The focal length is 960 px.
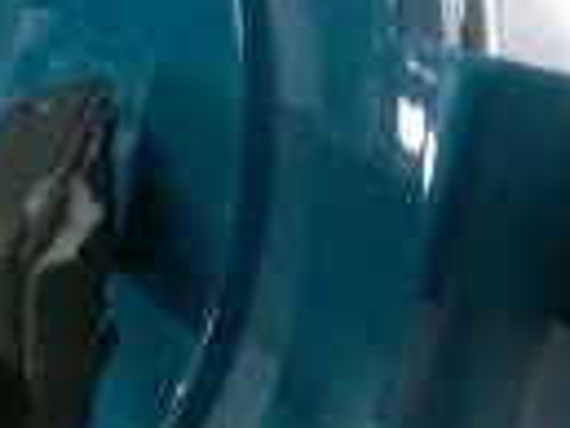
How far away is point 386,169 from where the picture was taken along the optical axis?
7.8 cm

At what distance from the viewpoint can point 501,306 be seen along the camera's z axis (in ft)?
0.264

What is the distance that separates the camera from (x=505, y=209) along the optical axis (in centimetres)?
7.8

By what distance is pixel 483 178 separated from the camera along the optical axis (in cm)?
7.6

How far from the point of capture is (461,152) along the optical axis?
7.4 cm

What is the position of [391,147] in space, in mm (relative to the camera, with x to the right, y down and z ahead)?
(9, -5, 77)

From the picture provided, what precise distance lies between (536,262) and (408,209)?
0.044 ft

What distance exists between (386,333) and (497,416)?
0.013 m

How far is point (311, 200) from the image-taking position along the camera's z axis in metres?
0.085

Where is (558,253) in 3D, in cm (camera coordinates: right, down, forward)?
(2.3, 0.3, 8.3)

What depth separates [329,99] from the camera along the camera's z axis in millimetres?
82

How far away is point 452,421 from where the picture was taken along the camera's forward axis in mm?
81

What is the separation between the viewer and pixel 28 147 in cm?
8.5

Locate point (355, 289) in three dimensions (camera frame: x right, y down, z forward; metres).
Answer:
(0.006, 0.006, 0.081)
